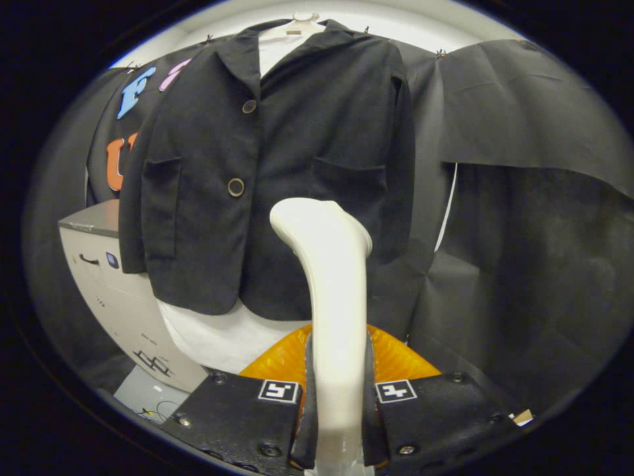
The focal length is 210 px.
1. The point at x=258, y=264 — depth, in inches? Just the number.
10.6
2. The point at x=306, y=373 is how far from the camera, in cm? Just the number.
7.8
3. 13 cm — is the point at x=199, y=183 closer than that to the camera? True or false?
False.
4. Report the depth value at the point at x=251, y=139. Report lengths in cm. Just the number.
22.8
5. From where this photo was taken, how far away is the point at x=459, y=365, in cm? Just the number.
52.4
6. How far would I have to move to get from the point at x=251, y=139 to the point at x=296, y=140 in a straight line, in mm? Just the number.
57
